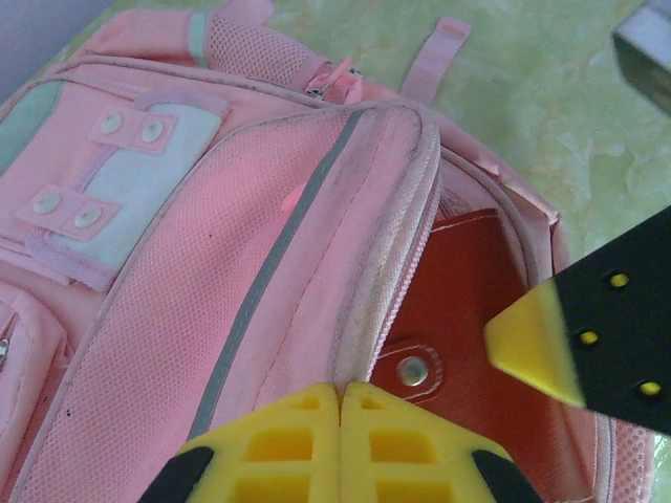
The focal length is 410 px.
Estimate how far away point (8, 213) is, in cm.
22.5
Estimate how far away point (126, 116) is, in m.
0.238
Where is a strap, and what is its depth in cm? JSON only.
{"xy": [448, 37], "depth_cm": 32.7}
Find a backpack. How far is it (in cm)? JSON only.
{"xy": [243, 224], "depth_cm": 18.9}
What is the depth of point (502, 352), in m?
0.138
